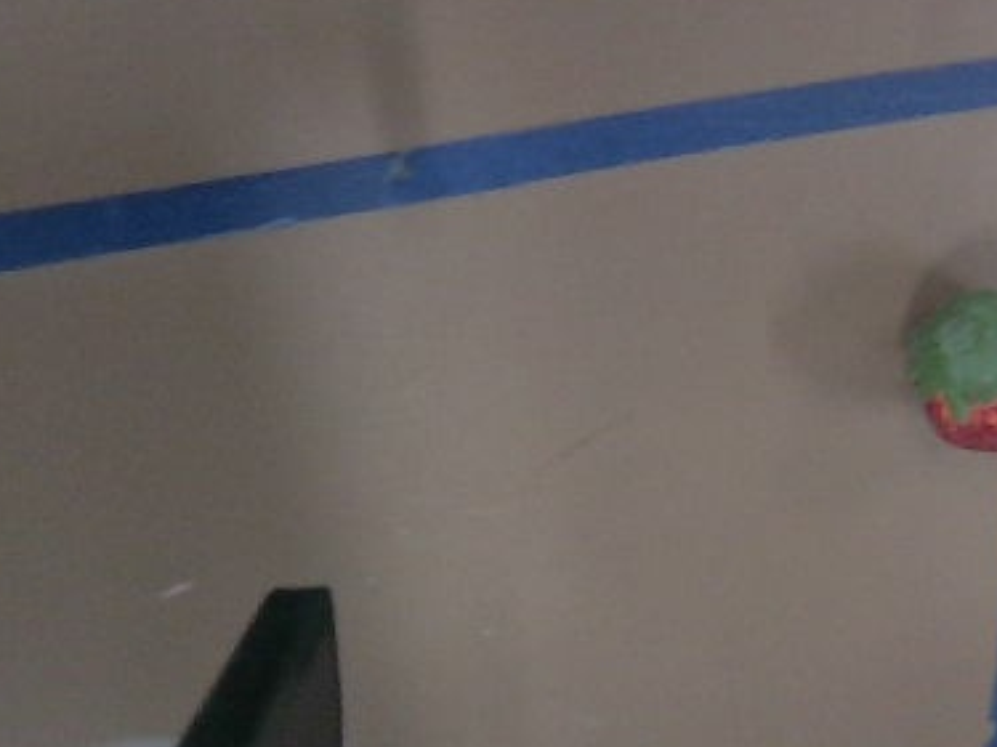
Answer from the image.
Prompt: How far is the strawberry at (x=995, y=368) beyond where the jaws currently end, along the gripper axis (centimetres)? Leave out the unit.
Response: 8.2

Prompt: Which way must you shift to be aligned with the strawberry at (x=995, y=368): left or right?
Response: right

